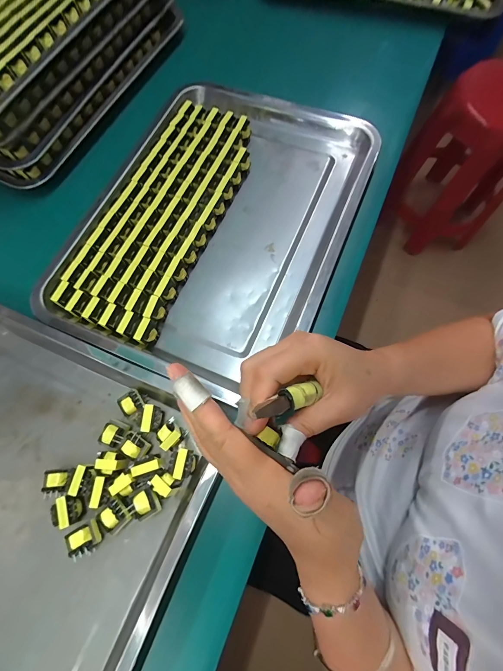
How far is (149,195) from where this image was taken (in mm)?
366

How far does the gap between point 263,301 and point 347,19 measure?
53.7 cm

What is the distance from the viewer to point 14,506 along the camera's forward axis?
11.02 inches

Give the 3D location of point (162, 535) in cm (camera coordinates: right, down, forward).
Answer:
(-7.3, 16.5, 25.2)

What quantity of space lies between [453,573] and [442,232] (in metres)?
1.361

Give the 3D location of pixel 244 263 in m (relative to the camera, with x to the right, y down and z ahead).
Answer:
(-0.008, -0.083, 0.351)

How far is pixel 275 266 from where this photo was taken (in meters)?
0.345

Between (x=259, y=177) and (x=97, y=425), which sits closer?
(x=97, y=425)

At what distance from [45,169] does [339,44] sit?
0.583m

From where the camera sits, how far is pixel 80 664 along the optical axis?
23.4cm

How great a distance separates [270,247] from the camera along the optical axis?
357 millimetres

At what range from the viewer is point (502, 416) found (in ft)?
0.771

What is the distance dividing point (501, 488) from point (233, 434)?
0.195 m

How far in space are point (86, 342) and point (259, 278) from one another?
19.2cm

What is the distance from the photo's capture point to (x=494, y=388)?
0.295 m

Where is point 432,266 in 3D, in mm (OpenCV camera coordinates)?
(828, -317, 1393)

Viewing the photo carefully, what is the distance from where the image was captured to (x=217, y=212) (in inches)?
14.18

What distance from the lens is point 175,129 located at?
1.314 feet

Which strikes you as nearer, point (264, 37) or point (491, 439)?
point (491, 439)

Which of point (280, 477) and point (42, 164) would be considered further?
point (42, 164)

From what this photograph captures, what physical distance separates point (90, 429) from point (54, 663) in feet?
0.571

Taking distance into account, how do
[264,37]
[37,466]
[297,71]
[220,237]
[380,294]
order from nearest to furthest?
[37,466] → [220,237] → [264,37] → [297,71] → [380,294]

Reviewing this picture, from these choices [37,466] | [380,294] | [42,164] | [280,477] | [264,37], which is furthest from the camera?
[380,294]
